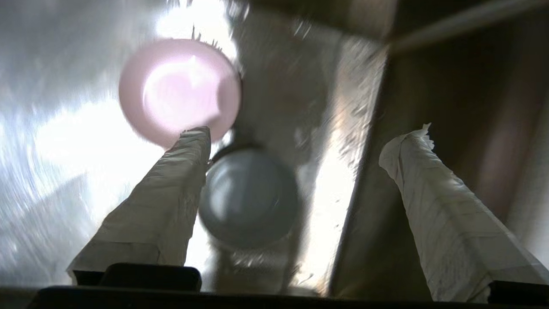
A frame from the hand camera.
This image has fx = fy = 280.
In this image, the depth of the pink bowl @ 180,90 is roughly 32 cm.
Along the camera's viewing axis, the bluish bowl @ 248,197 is 36 cm out.
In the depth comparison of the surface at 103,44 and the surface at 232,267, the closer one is the surface at 103,44.
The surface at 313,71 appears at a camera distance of 35 cm.
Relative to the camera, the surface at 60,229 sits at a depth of 32 cm.
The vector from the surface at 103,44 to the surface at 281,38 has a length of 20 cm.
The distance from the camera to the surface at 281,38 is 33 cm.
